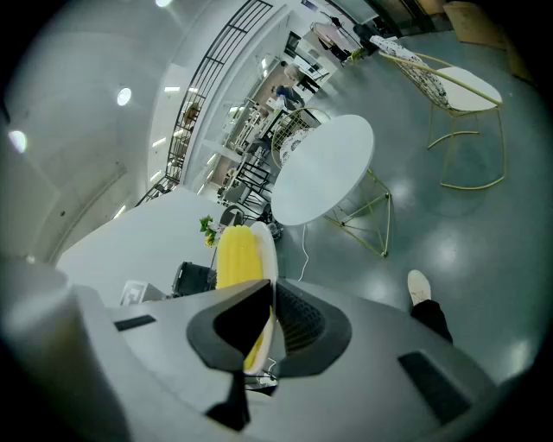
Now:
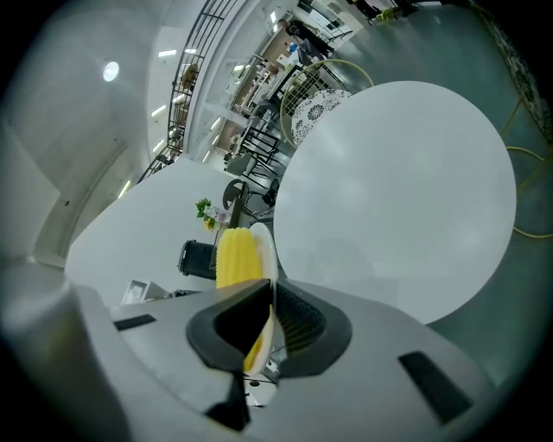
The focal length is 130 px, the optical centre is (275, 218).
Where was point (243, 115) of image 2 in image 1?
[237, 152]
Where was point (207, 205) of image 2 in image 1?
[210, 220]
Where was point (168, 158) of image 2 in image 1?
[165, 188]
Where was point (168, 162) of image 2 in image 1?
[165, 191]
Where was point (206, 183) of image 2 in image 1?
[204, 209]
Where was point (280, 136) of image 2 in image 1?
[270, 170]
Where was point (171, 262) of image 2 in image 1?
[165, 284]
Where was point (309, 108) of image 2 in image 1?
[291, 142]
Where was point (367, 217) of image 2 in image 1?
[316, 178]
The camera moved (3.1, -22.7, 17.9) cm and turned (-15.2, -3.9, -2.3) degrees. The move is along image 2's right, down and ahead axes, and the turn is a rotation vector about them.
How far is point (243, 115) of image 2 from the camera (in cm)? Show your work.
Match in image 1: (237, 152)
Lens distortion: too large to triangulate
Estimated depth ≈ 370.2 cm
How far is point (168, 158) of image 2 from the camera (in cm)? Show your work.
Match in image 1: (165, 188)
Lens distortion: too large to triangulate
Estimated depth ≈ 428.6 cm
